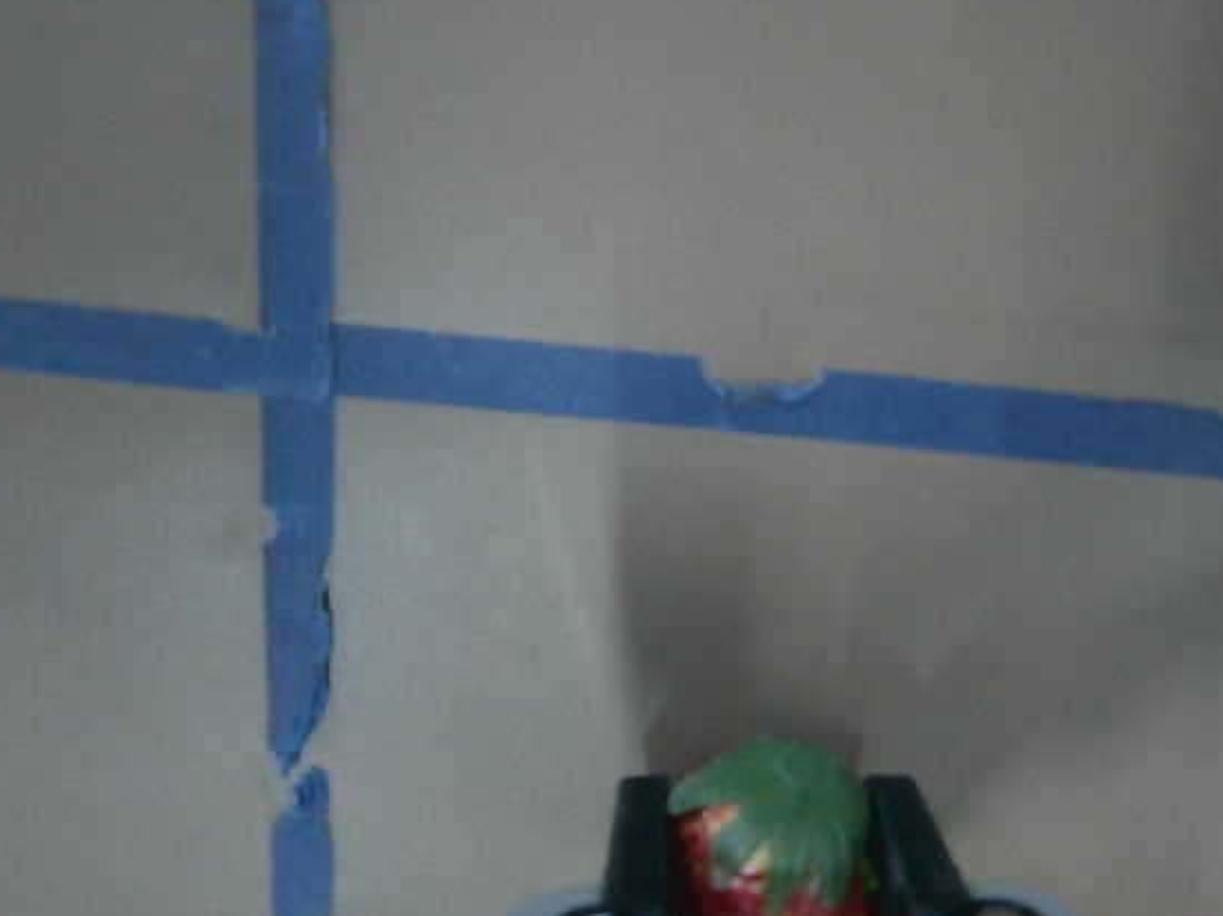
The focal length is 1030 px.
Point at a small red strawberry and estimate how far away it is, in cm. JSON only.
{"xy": [770, 817], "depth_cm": 13.5}
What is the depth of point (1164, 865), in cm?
16.2
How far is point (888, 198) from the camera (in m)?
0.133
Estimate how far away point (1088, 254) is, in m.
0.135
